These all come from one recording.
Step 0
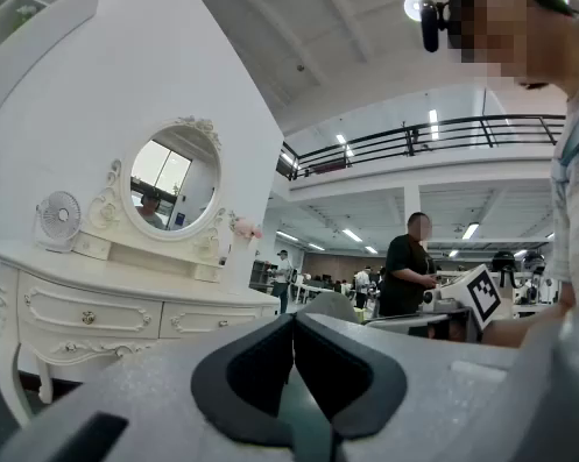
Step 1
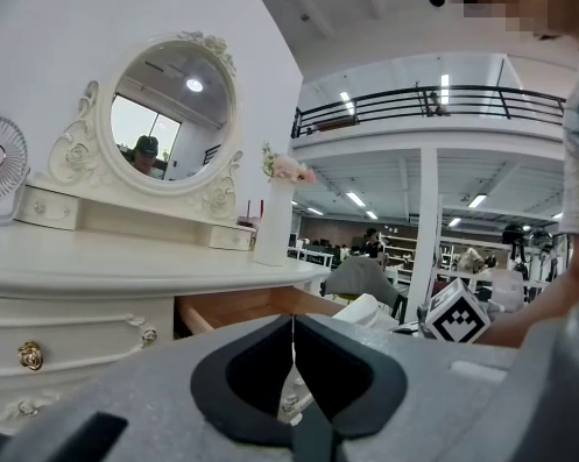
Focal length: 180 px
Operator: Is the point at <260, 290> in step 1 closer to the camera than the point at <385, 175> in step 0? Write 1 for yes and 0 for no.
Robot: 1
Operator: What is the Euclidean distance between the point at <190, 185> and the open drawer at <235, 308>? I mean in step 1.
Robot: 0.5 m
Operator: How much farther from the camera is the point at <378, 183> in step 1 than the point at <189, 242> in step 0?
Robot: 2.9 m
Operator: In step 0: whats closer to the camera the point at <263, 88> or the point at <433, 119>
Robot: the point at <433, 119>
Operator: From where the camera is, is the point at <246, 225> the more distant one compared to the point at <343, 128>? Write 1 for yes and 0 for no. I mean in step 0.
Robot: 0
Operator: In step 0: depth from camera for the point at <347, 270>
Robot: 5.3 m
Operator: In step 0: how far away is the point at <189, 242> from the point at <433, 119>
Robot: 4.8 m
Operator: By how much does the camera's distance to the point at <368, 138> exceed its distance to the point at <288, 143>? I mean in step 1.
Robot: 1.5 m
